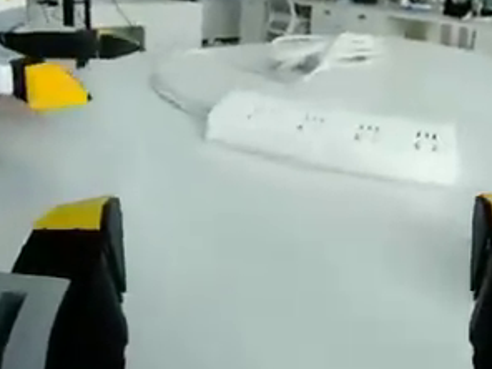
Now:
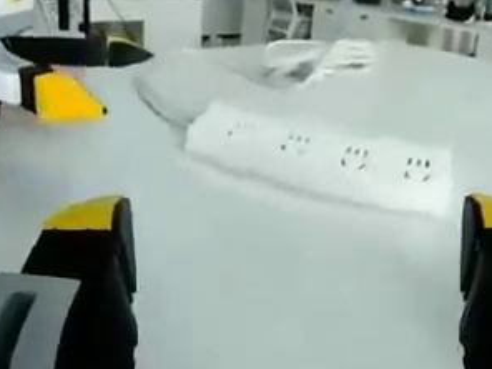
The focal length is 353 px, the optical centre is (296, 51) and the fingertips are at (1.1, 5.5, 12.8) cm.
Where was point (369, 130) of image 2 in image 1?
[378, 112]
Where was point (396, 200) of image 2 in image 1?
[406, 170]
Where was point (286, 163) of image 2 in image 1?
[301, 143]
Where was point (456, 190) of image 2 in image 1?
[463, 164]
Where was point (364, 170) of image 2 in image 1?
[376, 144]
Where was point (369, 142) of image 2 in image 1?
[380, 119]
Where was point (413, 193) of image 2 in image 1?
[422, 164]
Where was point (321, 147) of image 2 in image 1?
[335, 125]
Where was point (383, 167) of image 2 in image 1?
[393, 140]
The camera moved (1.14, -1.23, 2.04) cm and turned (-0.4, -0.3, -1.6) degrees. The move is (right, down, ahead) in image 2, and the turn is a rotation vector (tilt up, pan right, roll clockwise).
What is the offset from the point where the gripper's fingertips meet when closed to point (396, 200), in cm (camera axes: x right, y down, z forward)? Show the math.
Match in image 1: (406, 170)
Lens distortion: too large to triangulate
Depth ≈ 21.3 cm
Right of the camera ≈ 6.6 cm
Down from the camera ≈ 9.9 cm
From the fingertips = (right, down, depth) - fingertips = (6.6, 9.9, 21.3) - (1.1, 5.5, 12.8) = (5.5, 4.4, 8.5) cm
Between the fingers? no
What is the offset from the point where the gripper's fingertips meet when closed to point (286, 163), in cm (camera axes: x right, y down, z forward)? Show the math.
Match in image 1: (301, 143)
Lens distortion: too large to triangulate
Depth ≈ 23.9 cm
Right of the camera ≈ -0.7 cm
Down from the camera ≈ 7.9 cm
From the fingertips = (right, down, depth) - fingertips = (-0.7, 7.9, 23.9) - (1.1, 5.5, 12.8) = (-1.8, 2.4, 11.1) cm
Between the fingers? no
